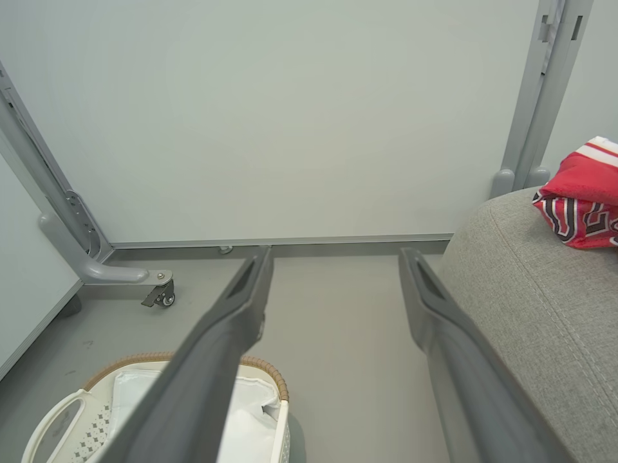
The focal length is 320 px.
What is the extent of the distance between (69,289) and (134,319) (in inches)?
6.01

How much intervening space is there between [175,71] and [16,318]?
54.9 cm

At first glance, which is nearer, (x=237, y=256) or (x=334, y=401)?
(x=334, y=401)

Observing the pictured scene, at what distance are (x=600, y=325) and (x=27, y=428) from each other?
0.846m

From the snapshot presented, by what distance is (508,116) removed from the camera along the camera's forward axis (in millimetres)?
555

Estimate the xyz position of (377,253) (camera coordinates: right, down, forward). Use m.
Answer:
(0.177, 0.058, 0.807)

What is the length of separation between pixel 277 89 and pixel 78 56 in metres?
0.370

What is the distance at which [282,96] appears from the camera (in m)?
0.583

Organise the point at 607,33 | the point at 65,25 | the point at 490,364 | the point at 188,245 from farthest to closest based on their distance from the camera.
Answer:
the point at 188,245, the point at 65,25, the point at 607,33, the point at 490,364

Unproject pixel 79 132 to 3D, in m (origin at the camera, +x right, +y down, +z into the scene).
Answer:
(-0.483, -0.208, 0.670)

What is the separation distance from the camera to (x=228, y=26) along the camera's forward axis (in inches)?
20.66

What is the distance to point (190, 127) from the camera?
0.638 meters

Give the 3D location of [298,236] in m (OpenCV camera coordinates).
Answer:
(-0.025, 0.012, 0.773)

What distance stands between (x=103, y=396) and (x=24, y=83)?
0.612 m

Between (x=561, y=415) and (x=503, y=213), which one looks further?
(x=503, y=213)

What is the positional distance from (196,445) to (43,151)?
0.863 meters

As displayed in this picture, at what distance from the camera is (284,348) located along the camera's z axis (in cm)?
62.0

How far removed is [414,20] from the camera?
19.29 inches

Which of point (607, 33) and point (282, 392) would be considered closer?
point (282, 392)

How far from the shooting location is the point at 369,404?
51.3 centimetres

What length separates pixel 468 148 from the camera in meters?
0.599

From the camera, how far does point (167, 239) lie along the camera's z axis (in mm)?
824

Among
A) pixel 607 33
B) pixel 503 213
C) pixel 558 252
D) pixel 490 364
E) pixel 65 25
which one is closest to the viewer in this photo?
pixel 490 364
